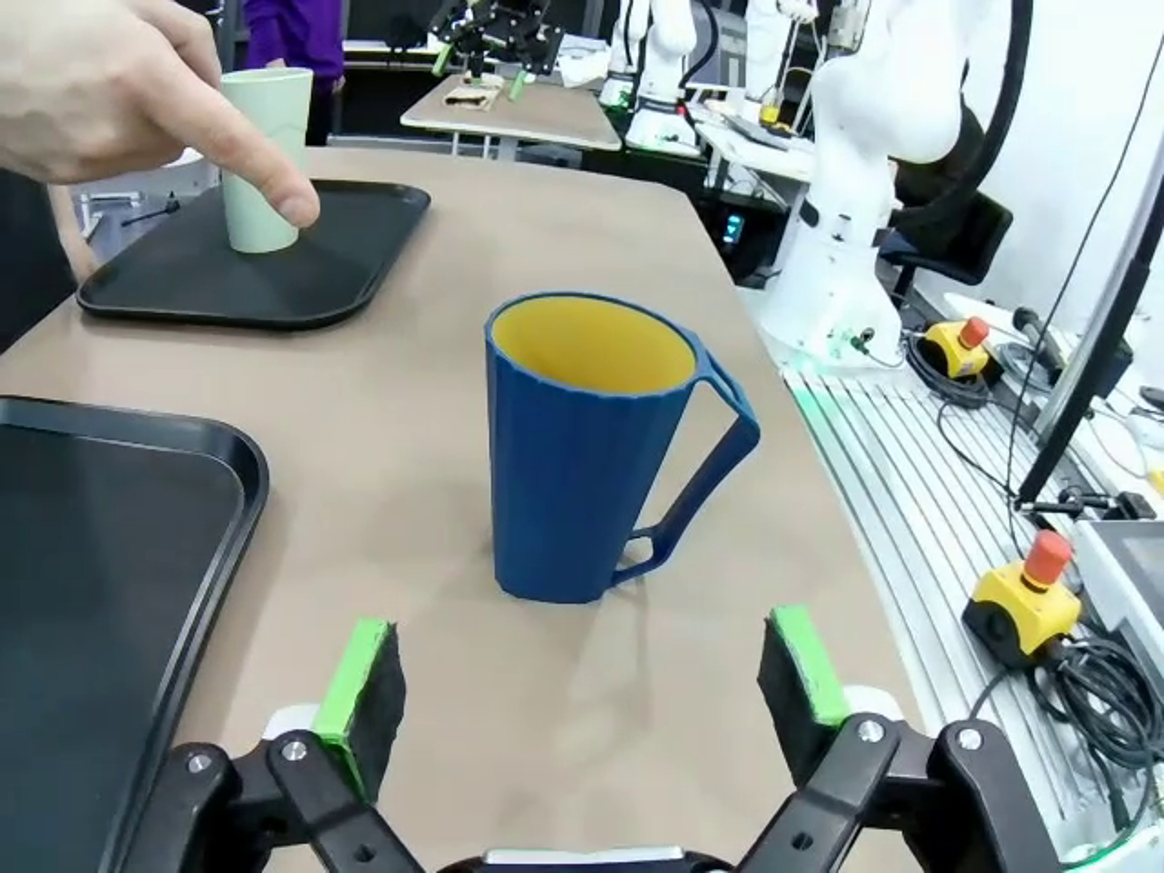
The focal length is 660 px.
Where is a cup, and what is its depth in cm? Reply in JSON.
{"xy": [273, 95], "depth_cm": 43.4}
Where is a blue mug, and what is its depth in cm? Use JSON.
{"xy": [588, 410], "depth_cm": 20.5}
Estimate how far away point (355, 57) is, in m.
3.685
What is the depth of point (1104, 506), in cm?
62.6
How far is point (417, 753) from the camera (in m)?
0.213
